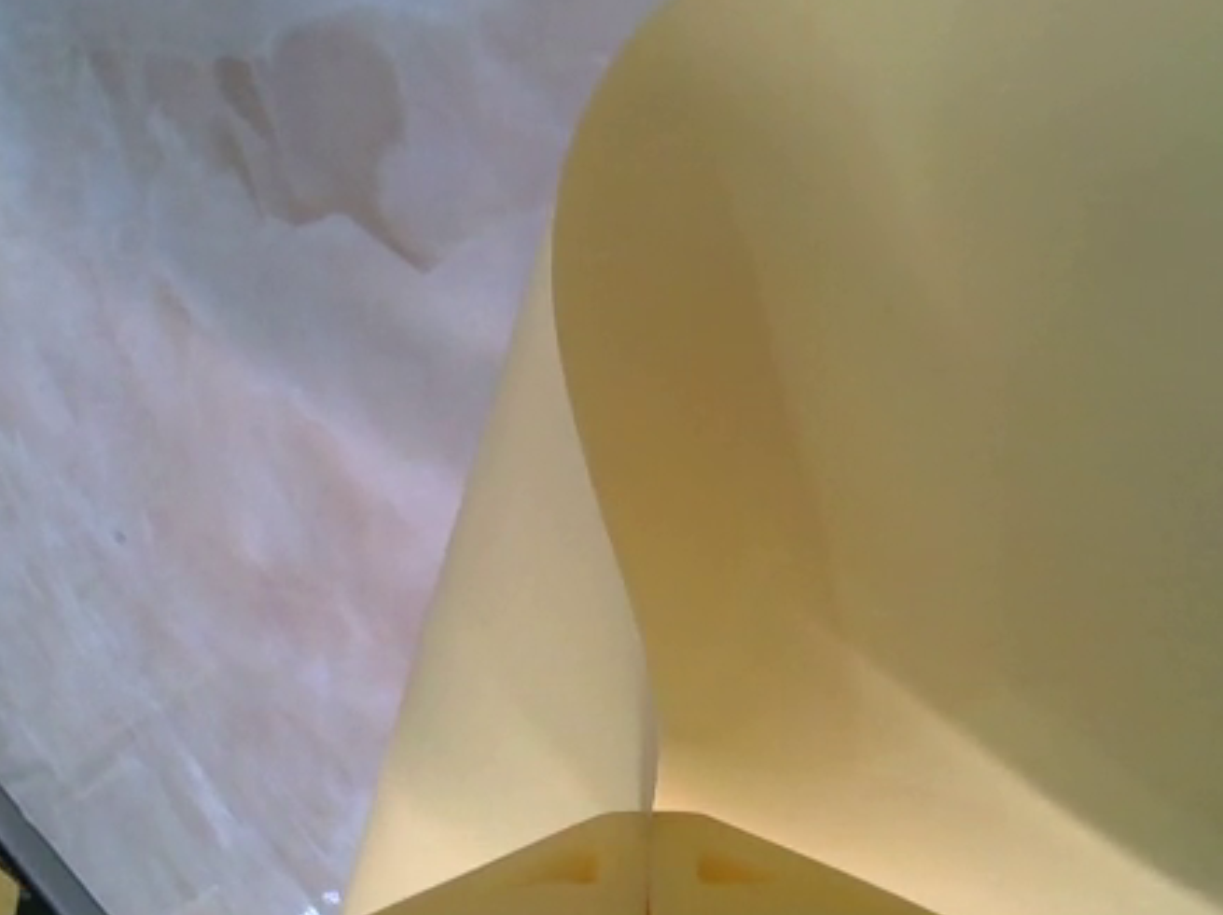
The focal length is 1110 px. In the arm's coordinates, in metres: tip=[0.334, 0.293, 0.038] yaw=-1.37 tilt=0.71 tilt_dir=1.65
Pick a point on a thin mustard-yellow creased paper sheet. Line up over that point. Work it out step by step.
Thin mustard-yellow creased paper sheet: at (1011, 471)
Going straight down, the gripper lands at: (809, 740)
Offset right in the image ≈ 0.017 m
Offset up in the image ≈ 0.033 m
Image right, in the arm's axes = (cos(yaw), sin(yaw)) = (cos(-1.37), sin(-1.37)) = (0.199, -0.980)
Image up, in the arm's axes = (-sin(yaw), cos(yaw)) = (0.980, 0.199)
Move = offset right * image right + offset up * image up = 0.017 * (0.199, -0.980) + 0.033 * (0.980, 0.199) = (0.036, -0.010) m
Goal = tip + move = (0.334, 0.293) + (0.036, -0.010) = (0.370, 0.283) m
Length of the move = sqrt(0.036^2 + (-0.010)^2) = 0.037 m
Lined up before moving (within 0.02 m)? 0.037 >= 0.02, so no
